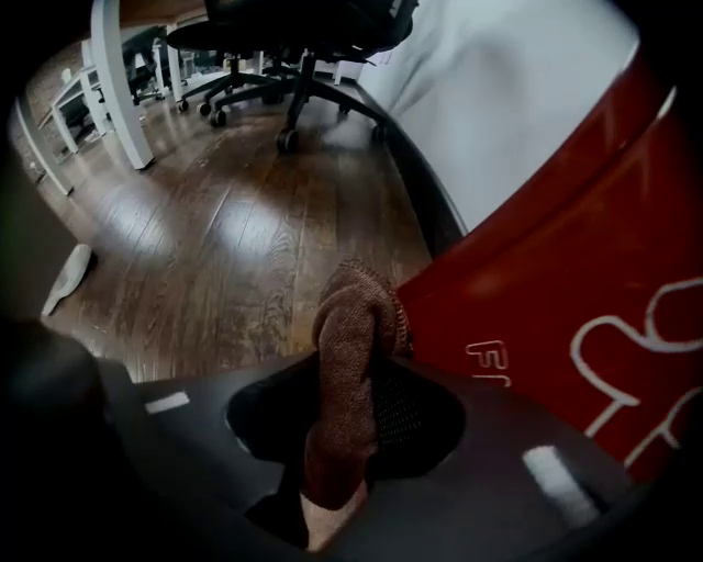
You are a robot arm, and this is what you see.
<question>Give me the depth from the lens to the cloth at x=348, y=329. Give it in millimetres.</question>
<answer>94 millimetres</answer>
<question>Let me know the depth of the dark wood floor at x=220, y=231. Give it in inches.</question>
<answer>8.6 inches</answer>
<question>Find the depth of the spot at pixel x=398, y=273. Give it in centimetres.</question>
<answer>26.7 centimetres</answer>
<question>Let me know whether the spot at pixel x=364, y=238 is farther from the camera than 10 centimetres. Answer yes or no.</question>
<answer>yes</answer>
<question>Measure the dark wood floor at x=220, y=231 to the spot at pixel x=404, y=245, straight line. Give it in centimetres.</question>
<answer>31.8 centimetres</answer>
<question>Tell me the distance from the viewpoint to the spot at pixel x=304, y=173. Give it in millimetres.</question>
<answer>315 millimetres</answer>
